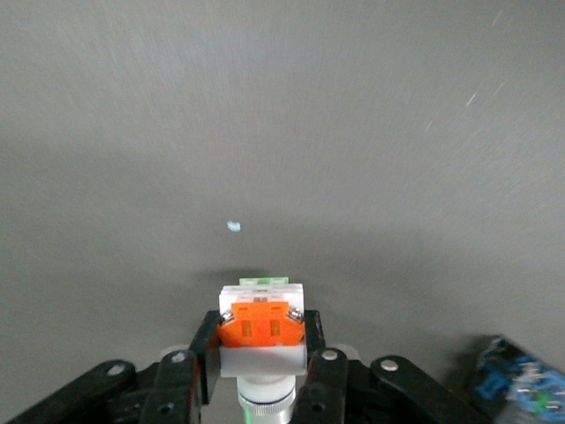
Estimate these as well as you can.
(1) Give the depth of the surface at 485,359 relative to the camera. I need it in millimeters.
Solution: 190 mm
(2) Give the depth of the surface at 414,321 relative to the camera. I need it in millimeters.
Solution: 194 mm
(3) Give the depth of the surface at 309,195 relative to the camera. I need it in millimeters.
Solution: 180 mm
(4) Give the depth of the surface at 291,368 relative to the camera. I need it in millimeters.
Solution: 148 mm
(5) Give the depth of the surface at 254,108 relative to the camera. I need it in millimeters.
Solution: 172 mm
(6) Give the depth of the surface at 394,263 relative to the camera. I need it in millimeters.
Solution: 188 mm
